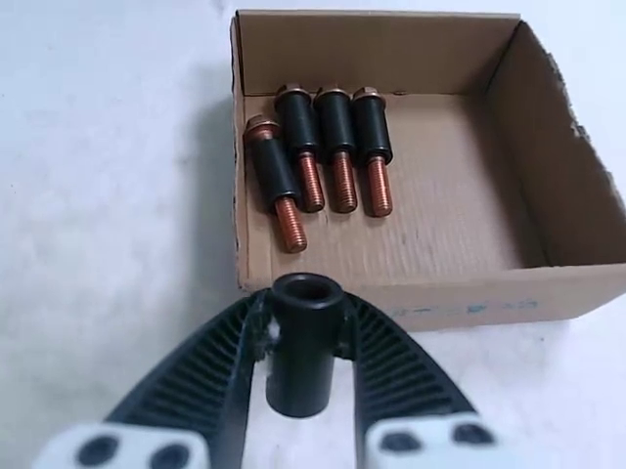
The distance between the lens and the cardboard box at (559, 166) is 210mm.
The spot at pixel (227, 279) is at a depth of 198mm.
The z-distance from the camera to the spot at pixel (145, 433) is 75mm.
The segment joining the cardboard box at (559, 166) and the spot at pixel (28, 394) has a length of 247mm.
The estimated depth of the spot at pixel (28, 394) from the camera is 168mm.
